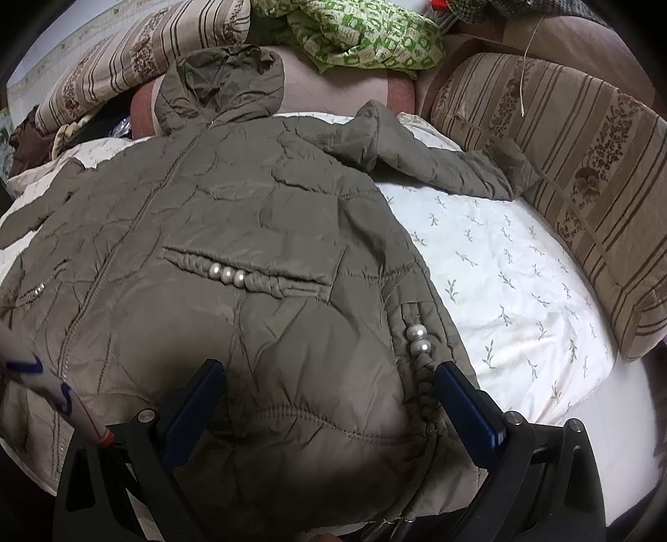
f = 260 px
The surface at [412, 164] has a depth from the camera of 29 cm.
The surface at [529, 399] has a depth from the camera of 15 cm.
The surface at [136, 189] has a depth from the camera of 24 cm.
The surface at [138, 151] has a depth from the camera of 32 cm.
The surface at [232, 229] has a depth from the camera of 18 cm.
